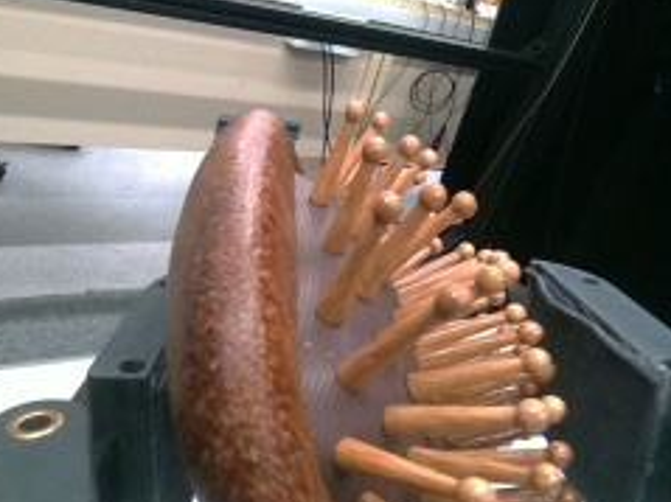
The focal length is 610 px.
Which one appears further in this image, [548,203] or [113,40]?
[548,203]

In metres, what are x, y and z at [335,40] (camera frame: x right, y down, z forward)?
(-0.001, -0.350, 1.030)

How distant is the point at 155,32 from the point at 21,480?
125.0 cm

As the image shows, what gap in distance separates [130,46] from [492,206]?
32.82 inches

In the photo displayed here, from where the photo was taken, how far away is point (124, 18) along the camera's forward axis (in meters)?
1.14

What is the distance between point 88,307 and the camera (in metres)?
1.29

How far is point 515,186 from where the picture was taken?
1.38 meters

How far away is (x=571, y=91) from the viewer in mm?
1296

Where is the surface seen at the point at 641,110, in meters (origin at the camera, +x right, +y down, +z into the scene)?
(0.653, -0.299, 1.342)

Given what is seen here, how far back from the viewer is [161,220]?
5.490 feet

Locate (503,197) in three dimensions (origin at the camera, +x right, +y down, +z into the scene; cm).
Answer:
(37.3, -11.7, 138.0)

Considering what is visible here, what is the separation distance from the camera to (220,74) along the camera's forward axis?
1300 millimetres

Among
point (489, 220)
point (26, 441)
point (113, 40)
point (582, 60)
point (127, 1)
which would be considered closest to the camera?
point (26, 441)

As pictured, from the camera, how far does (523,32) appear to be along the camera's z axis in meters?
1.27

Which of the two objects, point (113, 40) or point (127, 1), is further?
point (113, 40)

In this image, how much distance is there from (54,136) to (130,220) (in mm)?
437

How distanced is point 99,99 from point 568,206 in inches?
41.47

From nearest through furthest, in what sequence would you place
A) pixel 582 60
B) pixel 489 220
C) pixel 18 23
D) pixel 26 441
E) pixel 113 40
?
pixel 26 441
pixel 18 23
pixel 113 40
pixel 582 60
pixel 489 220

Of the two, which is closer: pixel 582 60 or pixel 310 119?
pixel 582 60

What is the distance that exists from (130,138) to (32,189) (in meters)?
0.51

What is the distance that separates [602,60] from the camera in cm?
129.3

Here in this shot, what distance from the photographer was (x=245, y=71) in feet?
4.34

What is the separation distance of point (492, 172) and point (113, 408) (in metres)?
1.37
